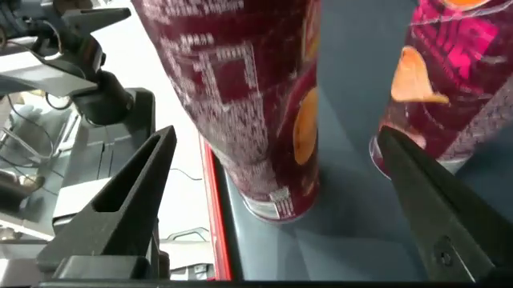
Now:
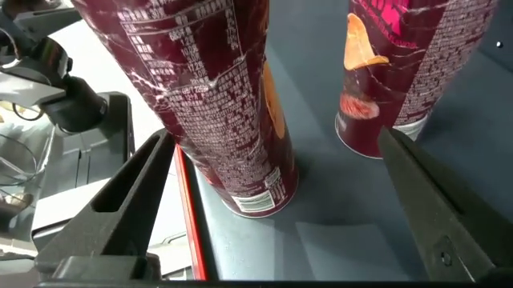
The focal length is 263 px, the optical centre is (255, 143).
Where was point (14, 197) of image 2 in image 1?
[28, 177]
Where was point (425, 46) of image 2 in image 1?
[492, 93]
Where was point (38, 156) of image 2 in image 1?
[54, 140]
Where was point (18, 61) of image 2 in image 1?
[60, 54]
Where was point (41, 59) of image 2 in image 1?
[78, 53]
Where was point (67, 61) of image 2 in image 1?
[101, 56]
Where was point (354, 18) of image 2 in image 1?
[412, 52]
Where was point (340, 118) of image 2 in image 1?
[377, 143]
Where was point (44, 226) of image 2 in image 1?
[63, 215]
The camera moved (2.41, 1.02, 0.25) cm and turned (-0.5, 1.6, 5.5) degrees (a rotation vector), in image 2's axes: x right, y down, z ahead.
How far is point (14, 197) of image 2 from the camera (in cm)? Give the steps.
In image 1: (28, 177)
Lens distortion: small
With the camera's turn undone = (28, 177) rotated by (0.5, -1.6, -5.5) degrees = (20, 198)
Disparity in x = 20 - 14 = 6 px, too small to triangulate
Depth by eye ≈ 138.0 cm
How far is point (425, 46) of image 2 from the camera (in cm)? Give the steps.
In image 1: (492, 93)
Lens distortion: small
With the camera's turn undone = (492, 93) rotated by (0.5, -1.6, -5.5) degrees = (474, 70)
Disparity in x = 474 - 425 = 49 px
Pixels from centre = 474 - 255 = 219 px
Depth = (focal length · move right - pixels from centre · move ahead) / disparity = (263 · 2.41 - 219 · 0.25) / 49 = (633.83 - 54.75) / 49 = 579.08 / 49 = 11.8 cm
